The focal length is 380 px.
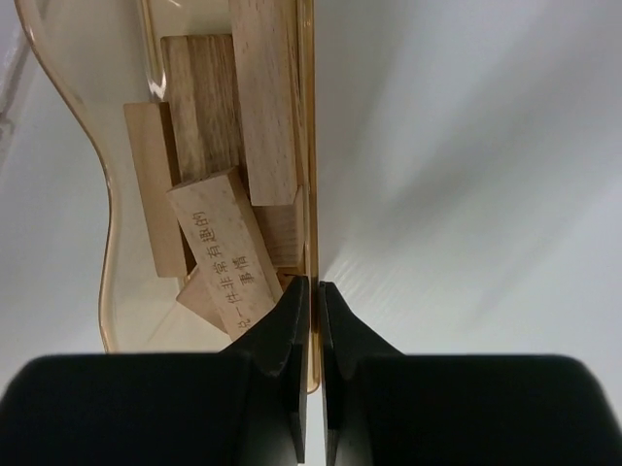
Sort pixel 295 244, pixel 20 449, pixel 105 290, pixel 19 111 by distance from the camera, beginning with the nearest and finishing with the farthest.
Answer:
pixel 20 449 < pixel 295 244 < pixel 19 111 < pixel 105 290

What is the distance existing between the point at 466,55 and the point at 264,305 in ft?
0.431

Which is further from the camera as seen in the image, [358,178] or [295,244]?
[358,178]

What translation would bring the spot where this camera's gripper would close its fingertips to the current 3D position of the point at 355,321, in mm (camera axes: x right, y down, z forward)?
(12, 0, -49)

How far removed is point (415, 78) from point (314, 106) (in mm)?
45

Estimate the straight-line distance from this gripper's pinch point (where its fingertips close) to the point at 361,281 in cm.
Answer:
5.4

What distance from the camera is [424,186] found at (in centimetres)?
17.9

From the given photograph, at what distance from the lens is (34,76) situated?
16.2 cm

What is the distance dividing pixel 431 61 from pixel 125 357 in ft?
0.539

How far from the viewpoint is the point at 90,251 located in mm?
192

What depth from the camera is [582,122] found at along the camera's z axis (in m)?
0.168

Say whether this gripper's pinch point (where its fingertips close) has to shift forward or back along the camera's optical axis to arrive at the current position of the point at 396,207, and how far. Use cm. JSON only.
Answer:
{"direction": "forward", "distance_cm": 3.3}

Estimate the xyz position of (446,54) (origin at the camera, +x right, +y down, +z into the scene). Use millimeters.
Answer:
(54, -76, 158)

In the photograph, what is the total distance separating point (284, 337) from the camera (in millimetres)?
90

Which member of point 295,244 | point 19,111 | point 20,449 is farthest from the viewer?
point 19,111

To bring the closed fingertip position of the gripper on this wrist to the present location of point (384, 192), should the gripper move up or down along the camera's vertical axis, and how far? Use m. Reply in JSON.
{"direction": "up", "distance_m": 0.043}

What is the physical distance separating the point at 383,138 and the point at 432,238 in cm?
5.5

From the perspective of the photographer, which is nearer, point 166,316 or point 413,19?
point 413,19

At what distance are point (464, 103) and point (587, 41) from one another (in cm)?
5.4

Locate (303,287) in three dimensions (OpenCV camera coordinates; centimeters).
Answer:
(-0.5, 1.7, 13.2)

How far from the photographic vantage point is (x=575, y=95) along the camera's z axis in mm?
164

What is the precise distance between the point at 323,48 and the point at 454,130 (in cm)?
6.7

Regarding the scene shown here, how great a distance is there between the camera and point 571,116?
0.167 meters

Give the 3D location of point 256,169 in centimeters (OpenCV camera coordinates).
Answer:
(-2.0, -2.2, 12.1)

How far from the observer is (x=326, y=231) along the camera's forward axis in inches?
7.36

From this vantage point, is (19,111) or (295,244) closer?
(295,244)

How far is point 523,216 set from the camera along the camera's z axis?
184mm
